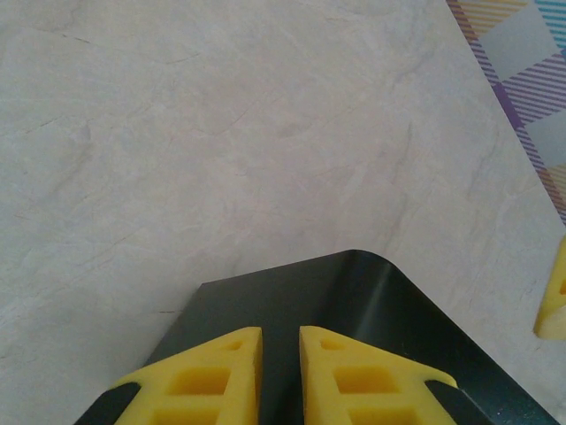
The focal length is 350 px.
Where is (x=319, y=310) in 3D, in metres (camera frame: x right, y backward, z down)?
(0.013, -0.106, 0.030)

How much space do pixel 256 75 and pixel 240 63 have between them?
19 mm

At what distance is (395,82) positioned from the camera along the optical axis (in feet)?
1.401

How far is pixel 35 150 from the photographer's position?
22.1cm

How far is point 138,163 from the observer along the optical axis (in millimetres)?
251

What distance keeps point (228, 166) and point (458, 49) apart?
45.1 centimetres

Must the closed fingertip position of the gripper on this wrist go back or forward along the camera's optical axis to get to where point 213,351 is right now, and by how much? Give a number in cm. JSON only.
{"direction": "back", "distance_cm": 1.8}

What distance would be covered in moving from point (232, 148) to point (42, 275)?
0.534 ft

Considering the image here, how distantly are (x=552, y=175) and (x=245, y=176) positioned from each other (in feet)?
2.024

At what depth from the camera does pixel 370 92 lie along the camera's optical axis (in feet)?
1.306

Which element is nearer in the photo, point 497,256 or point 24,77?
point 24,77

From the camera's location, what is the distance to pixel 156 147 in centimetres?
26.0

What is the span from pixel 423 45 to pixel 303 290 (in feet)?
1.580

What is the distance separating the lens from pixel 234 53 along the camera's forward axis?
31.5 centimetres

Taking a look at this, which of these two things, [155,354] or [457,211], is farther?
[457,211]

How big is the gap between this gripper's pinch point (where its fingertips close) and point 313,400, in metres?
0.031

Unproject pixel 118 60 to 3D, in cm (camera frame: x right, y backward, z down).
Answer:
(-12.0, -26.0, -11.6)

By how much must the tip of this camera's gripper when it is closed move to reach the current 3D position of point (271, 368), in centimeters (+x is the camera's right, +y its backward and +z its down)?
(-0.3, -0.7, 0.9)

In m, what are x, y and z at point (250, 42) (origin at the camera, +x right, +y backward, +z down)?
(-0.026, -0.327, -0.162)

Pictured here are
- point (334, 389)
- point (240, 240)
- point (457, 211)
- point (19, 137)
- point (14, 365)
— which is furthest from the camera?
point (457, 211)

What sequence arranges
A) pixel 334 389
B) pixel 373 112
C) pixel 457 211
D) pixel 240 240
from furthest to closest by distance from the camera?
pixel 457 211 → pixel 373 112 → pixel 240 240 → pixel 334 389

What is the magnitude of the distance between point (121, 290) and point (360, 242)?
217mm

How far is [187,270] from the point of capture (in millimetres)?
252

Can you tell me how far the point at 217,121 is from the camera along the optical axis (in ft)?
0.953

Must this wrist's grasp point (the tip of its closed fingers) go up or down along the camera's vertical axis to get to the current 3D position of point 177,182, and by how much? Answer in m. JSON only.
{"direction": "up", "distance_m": 0.058}

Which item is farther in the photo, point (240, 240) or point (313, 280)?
point (240, 240)

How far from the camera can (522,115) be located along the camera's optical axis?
60.8 centimetres
